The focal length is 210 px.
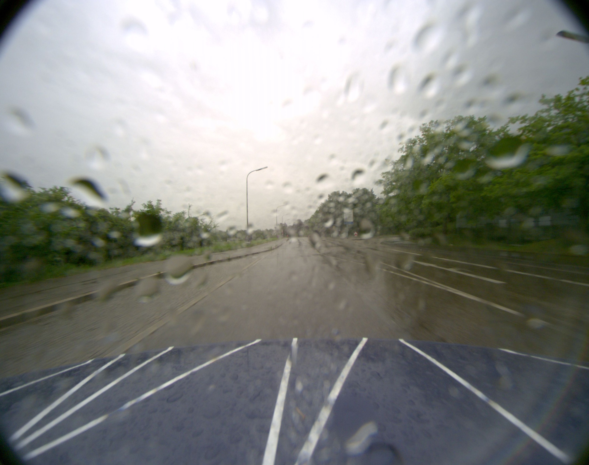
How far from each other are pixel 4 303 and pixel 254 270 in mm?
6914

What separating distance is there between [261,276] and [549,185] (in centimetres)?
1573

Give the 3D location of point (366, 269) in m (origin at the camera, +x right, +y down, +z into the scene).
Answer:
(2.83, 1.38, 8.28)

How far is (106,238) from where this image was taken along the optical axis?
1252 cm

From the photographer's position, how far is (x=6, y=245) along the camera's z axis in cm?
657

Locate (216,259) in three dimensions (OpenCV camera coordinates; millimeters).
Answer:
(-5008, 1552, 13108)

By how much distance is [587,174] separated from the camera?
33.3ft

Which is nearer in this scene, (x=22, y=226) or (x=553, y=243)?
(x=22, y=226)

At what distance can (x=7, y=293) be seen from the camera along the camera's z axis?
5.95 meters

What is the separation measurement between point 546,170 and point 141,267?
66.8 ft

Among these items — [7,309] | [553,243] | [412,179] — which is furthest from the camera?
[412,179]

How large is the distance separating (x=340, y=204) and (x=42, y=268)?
7508 centimetres

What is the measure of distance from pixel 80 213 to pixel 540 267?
22.2 m

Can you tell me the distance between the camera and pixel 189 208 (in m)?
21.5

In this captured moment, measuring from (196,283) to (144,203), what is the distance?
884 inches

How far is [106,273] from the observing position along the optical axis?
8.66 m

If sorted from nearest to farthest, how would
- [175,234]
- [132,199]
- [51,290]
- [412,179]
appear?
[51,290], [132,199], [175,234], [412,179]

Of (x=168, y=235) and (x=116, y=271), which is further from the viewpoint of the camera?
(x=168, y=235)

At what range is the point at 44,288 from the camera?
6.38m

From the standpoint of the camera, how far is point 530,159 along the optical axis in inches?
432

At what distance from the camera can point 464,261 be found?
9.19 meters

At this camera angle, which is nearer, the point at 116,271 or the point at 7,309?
the point at 7,309

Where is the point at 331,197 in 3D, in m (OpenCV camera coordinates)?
(13.36, -14.10, 77.70)
